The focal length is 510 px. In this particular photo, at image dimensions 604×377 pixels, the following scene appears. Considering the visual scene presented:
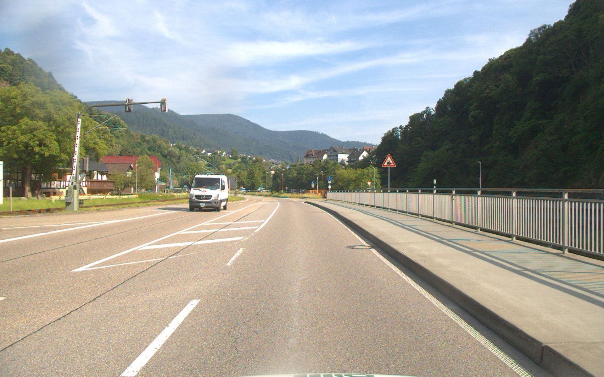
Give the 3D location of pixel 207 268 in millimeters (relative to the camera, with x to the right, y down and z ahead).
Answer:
(-1867, 1487, 9541)

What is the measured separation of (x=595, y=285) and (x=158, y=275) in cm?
673

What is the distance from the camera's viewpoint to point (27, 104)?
170ft

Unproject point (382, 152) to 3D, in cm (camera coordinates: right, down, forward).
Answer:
(453, -188, 3064)

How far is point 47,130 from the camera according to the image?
176 ft

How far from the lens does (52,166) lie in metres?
60.9

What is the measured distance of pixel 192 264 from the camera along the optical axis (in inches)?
393

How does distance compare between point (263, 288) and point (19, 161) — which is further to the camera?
point (19, 161)

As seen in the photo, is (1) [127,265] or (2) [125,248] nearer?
(1) [127,265]

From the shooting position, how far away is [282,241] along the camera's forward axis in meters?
14.4

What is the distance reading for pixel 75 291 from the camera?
742 cm

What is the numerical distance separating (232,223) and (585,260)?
15.1 meters

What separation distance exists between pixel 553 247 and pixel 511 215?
6.21 feet

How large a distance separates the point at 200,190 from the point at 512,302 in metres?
28.4

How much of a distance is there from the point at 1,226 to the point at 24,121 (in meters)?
40.2

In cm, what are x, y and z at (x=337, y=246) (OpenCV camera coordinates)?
(78, 153, 1327)

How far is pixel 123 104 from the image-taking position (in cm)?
2893

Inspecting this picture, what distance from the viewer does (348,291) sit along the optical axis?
7680 millimetres

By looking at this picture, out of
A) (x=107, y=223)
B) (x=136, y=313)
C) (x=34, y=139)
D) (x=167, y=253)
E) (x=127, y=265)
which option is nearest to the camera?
(x=136, y=313)

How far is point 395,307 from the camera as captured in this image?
6507 millimetres

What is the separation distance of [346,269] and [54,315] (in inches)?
207

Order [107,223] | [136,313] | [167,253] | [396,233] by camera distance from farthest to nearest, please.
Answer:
[107,223] → [396,233] → [167,253] → [136,313]
